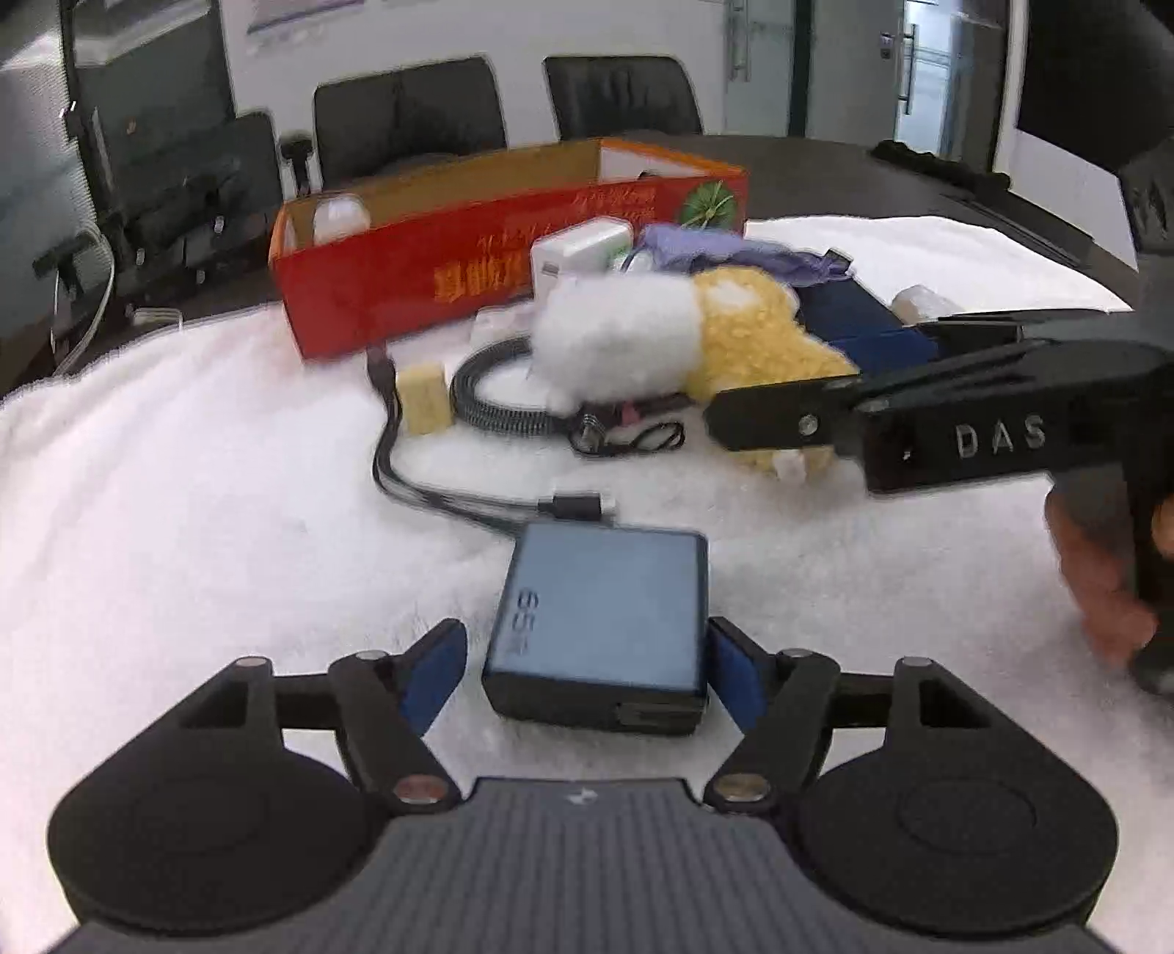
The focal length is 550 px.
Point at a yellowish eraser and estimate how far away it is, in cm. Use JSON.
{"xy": [423, 396], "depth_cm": 22.9}
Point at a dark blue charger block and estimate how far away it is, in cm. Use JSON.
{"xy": [602, 624], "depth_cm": 13.2}
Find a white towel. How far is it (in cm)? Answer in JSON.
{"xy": [184, 514], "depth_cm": 20.8}
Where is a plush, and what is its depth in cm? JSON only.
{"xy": [661, 337], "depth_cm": 19.7}
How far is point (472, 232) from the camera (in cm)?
27.6
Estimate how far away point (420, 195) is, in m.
0.43
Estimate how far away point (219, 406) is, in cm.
26.7
